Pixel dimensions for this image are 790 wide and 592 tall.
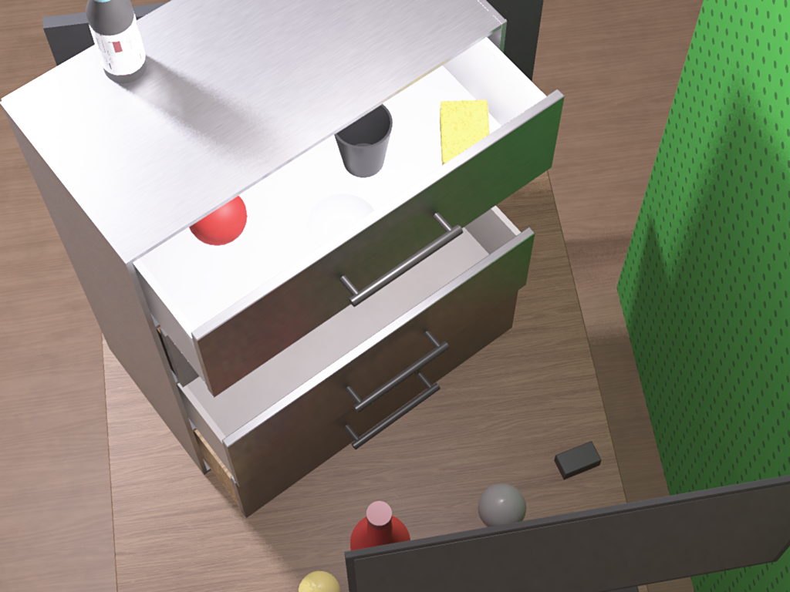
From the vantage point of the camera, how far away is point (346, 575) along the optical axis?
189.3cm

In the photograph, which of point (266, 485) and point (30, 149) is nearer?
point (30, 149)

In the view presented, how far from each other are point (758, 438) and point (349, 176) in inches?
30.68

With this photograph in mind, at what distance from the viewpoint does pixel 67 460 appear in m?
2.613

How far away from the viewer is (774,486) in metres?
1.504

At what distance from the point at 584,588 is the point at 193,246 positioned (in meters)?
0.664

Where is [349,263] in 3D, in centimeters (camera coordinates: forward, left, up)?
(146.5, 4.9, 3.5)

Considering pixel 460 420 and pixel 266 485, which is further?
pixel 460 420

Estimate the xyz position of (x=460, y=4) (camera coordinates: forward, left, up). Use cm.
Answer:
(155.0, -7.3, 32.9)

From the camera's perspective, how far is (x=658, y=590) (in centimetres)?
249.6

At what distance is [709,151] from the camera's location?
6.738 feet

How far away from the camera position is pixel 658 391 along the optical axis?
2.556 m

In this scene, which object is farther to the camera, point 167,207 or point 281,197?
point 281,197

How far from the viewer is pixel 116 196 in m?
1.436

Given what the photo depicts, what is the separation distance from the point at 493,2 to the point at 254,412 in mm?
732

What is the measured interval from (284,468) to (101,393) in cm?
91.1

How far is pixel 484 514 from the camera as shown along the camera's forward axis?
1.882m

